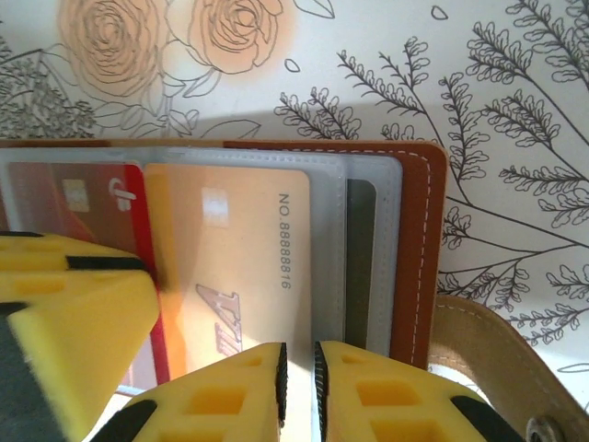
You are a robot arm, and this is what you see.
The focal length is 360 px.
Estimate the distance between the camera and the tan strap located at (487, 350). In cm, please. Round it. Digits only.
9
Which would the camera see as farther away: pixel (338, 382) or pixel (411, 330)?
pixel (411, 330)
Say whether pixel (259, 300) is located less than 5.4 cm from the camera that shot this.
no
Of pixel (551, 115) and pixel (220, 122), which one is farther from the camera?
pixel (220, 122)
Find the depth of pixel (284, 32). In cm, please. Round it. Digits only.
9
